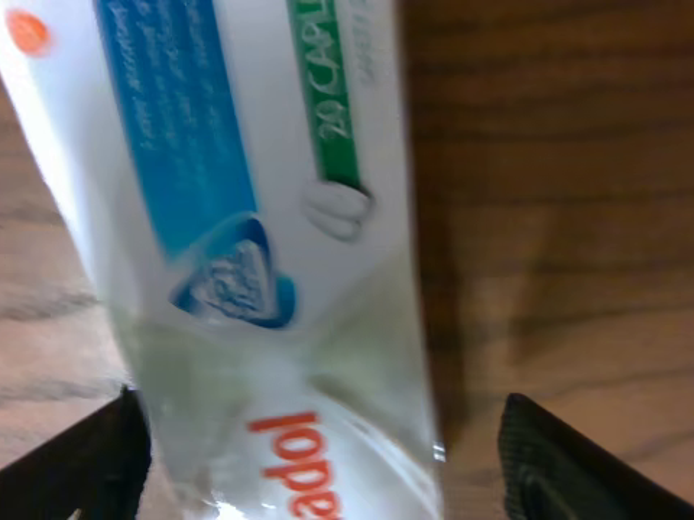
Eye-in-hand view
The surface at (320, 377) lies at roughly 2.8 inches from the camera.
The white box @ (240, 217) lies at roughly 2.5 inches from the camera.
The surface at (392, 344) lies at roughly 2.8 inches from the camera.
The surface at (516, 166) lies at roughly 3.5 inches from the camera.
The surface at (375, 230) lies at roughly 2.6 inches from the camera.
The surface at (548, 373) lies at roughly 4.3 inches from the camera.
